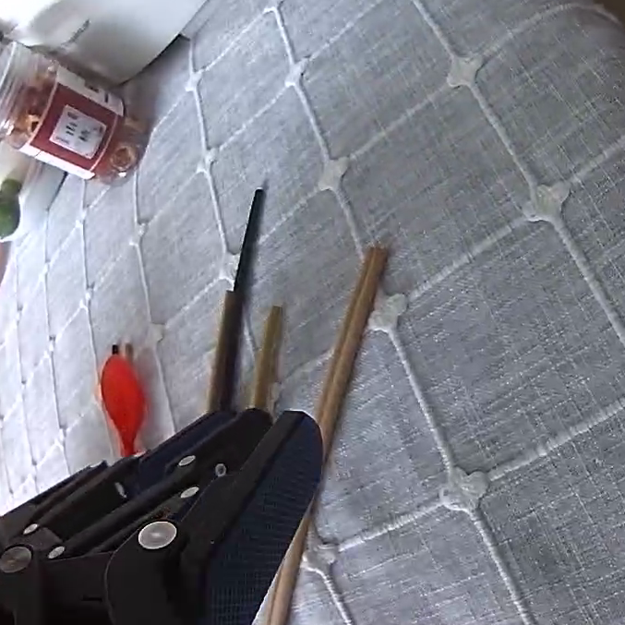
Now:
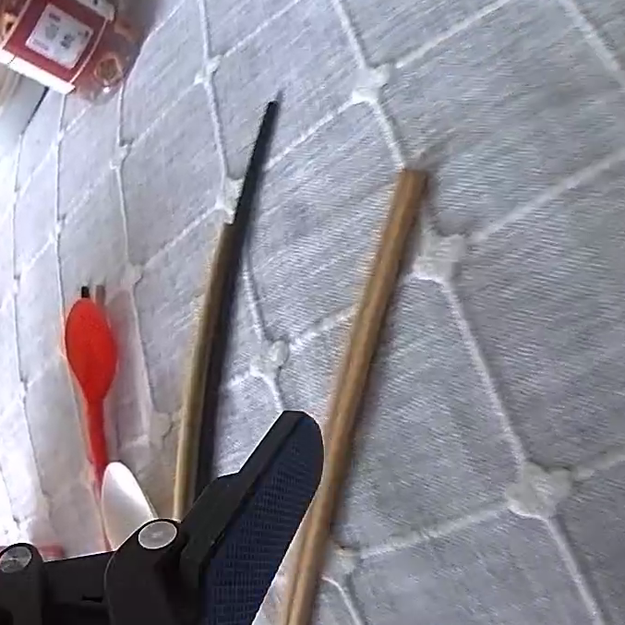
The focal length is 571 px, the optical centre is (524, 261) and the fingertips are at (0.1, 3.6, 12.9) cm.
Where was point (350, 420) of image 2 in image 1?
[328, 442]
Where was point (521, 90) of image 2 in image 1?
[443, 175]
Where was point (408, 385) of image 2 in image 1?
[368, 412]
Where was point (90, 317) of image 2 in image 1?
[120, 370]
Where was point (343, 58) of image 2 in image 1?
[312, 152]
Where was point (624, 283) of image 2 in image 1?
[520, 326]
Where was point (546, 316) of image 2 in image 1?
[464, 353]
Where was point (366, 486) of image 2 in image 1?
[341, 492]
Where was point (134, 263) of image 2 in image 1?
[156, 325]
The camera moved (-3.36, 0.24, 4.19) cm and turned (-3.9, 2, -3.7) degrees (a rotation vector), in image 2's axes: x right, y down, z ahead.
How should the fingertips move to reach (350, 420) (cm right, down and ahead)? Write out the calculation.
Match in image 1: (328, 442)
Lens distortion: too large to triangulate
Depth by eye: about 15.7 cm
Right of the camera: about -5.1 cm
Down from the camera: about 4.6 cm
Offset = (right, down, depth) - fingertips = (-5.1, 4.6, 15.7) - (0.1, 3.6, 12.9) = (-5.2, 1.0, 2.8) cm
Between the fingers? no
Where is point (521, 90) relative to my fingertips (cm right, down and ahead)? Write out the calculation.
Match in image 1: (443, 175)
Lens distortion: small
With the camera's turn undone = (443, 175) rotated by (3.9, -2, 3.7) degrees = (428, 128)
Shift in x = 428 - 521 = -93 px
Pixels from centre = 428 - 524 = -96 px
Depth = (focal length * move right - pixels from centre * move ahead) / shift = (571 * (-3.36) - (-96) * 4.19) / (-93) = (-1918.56 - (-402.24)) / (-93) = -1516.32 / (-93) = 16.3 cm
Right of the camera = (x - centre x) * depth / focal length = (521 - 524) * 16.3 / 571 = -0.1 cm
Down from the camera = (y - centre y) * depth / focal length = (90 - 261) * 16.3 / 571 = -4.9 cm
Offset = (right, down, depth) - fingertips = (-0.1, -4.9, 16.3) - (0.1, 3.6, 12.9) = (-0.2, -8.5, 3.4) cm
Between the fingers? no
